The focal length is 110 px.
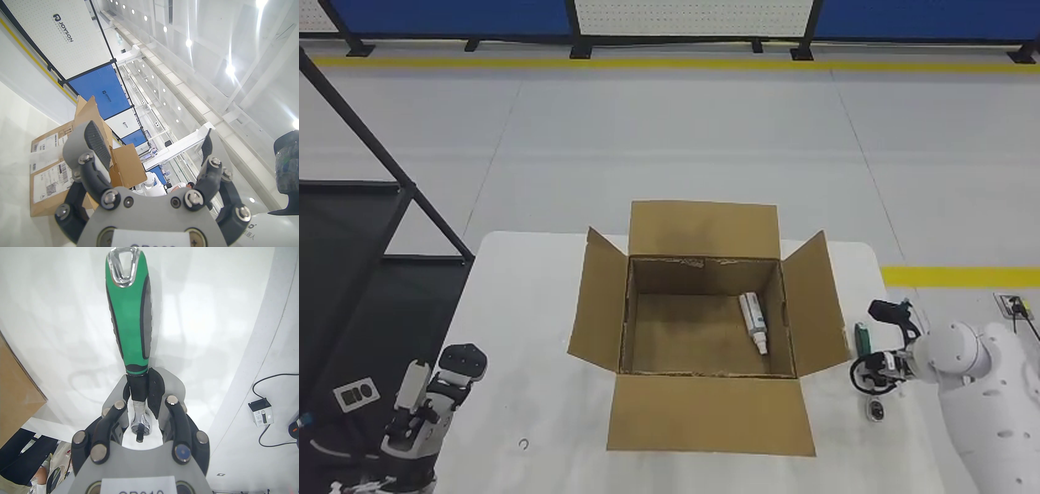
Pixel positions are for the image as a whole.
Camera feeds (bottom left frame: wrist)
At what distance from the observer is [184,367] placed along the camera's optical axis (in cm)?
11.4

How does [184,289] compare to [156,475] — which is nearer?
[156,475]

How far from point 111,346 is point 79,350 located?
41 mm

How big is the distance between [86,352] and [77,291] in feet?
0.194

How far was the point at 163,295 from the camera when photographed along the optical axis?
8.2 centimetres

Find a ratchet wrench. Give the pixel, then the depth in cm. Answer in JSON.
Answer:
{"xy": [129, 317], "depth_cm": 6.5}

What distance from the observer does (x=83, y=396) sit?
17.3 cm

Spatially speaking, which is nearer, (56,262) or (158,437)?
(56,262)

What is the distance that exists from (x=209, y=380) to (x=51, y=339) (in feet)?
0.589

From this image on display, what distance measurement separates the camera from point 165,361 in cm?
11.3

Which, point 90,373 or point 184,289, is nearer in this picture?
point 184,289

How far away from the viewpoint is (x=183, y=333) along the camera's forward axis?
0.311ft

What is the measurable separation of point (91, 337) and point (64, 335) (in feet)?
0.108

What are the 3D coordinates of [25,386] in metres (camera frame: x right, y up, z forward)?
(-0.191, -0.027, 0.165)

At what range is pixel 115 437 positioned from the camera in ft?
0.243

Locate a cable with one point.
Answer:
[261, 396]

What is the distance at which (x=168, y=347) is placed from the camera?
10.5cm

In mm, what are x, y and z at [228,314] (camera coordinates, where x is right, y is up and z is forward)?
(61, 40, 81)

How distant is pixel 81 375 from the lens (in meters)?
0.148
